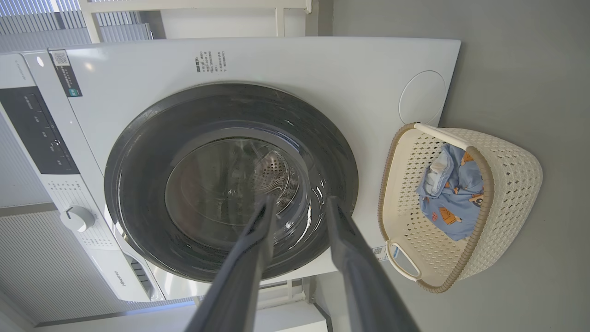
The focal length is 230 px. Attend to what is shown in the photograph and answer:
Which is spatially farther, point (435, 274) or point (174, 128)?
point (435, 274)

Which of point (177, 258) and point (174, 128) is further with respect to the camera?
point (177, 258)

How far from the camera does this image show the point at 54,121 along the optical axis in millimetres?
329

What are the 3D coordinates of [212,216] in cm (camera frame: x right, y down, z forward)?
(-18.4, 11.6, 50.4)

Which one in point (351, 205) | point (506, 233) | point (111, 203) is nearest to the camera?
point (506, 233)

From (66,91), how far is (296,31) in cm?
95.3

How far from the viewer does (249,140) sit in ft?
1.396

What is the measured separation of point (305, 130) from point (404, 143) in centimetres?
21.6

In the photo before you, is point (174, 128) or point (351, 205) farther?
point (351, 205)

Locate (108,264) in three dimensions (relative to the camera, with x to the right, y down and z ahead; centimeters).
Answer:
(-40.3, 21.5, 46.9)

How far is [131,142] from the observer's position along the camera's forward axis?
32.2 centimetres

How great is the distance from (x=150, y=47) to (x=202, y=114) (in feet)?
0.379

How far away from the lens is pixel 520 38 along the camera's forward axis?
0.314 m

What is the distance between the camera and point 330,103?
0.398 meters

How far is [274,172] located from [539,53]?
464 millimetres

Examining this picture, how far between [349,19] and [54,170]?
94.1cm

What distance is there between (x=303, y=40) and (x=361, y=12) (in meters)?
0.557

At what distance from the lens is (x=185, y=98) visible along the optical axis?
0.304 meters

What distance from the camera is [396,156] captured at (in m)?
0.464

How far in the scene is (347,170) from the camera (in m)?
0.422

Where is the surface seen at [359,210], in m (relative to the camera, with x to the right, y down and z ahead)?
(0.153, 0.107, 0.533)

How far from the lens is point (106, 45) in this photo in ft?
0.984

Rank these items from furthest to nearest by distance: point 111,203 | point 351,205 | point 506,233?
point 351,205, point 111,203, point 506,233
